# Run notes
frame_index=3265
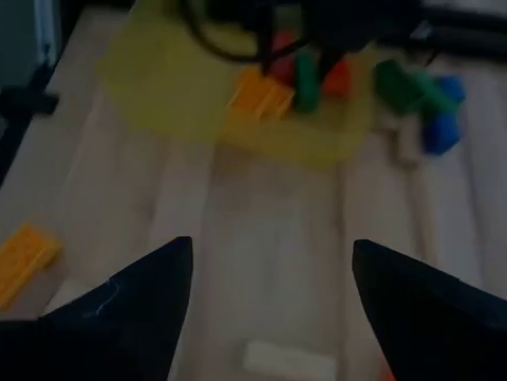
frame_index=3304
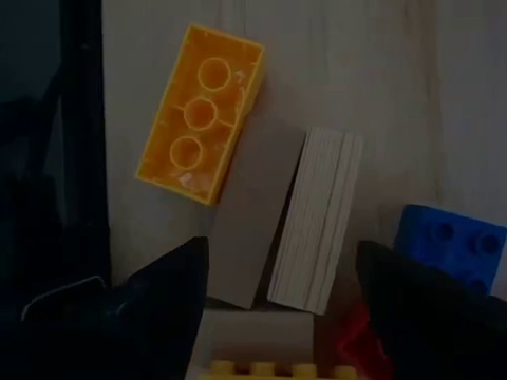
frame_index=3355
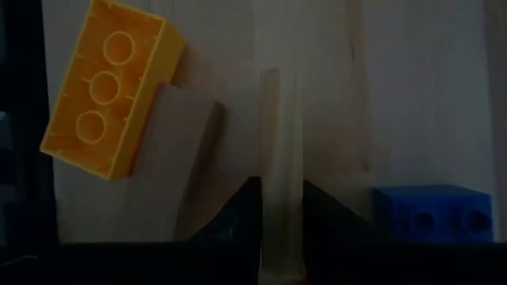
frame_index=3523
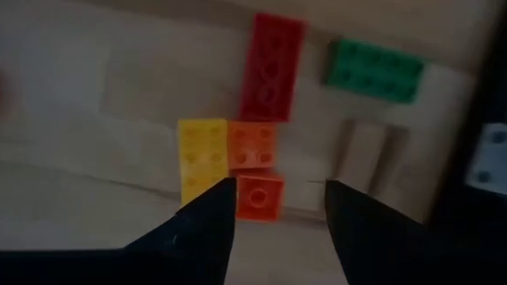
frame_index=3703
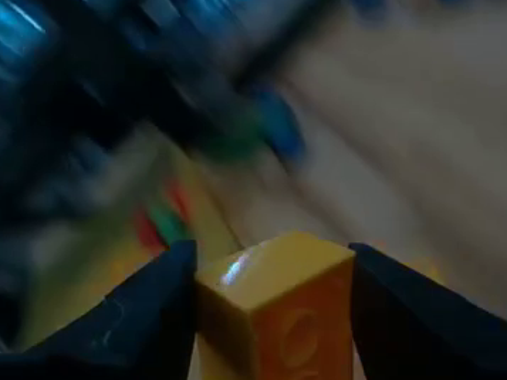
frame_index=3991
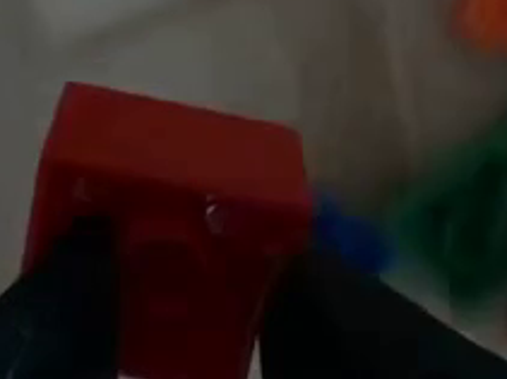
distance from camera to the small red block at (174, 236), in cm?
9.1 centimeters.
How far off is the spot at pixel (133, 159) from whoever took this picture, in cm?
9.2 centimeters.
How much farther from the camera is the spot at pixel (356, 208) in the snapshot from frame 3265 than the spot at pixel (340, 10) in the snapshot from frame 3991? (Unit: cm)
13.2 centimeters.
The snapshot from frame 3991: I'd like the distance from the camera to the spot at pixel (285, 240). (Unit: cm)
9.3 centimeters.
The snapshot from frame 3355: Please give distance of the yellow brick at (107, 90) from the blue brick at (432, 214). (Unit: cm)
11.6 centimeters.
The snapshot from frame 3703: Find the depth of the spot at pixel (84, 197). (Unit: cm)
63.2 centimeters.
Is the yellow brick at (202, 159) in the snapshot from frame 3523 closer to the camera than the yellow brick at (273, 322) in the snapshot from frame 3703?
No.
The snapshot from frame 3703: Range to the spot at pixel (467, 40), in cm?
41.8 centimeters.
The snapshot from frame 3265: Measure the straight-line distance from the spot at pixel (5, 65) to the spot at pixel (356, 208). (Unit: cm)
41.2 centimeters.
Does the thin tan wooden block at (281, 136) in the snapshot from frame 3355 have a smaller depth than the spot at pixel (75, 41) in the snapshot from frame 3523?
Yes.
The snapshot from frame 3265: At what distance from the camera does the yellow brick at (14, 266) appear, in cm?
26.9 centimeters.
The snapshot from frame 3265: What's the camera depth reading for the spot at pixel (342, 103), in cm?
38.9 centimeters.
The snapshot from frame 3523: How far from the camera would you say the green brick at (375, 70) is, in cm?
19.2 centimeters.
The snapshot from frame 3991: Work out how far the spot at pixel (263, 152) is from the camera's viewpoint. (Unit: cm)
10.0 centimeters.
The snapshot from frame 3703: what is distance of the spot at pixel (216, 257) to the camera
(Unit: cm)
45.4 centimeters.
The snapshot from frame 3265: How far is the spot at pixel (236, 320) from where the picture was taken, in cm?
29.1 centimeters.
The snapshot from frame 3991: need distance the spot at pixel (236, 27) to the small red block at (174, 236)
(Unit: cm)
13.6 centimeters.
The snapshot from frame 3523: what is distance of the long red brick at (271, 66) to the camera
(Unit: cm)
18.3 centimeters.
